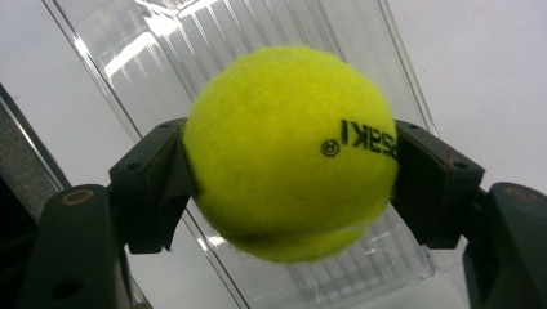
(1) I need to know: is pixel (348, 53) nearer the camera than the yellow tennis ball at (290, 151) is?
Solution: no
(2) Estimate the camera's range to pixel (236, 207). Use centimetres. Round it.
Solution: 8cm
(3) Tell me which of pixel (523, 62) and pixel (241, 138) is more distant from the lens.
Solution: pixel (523, 62)
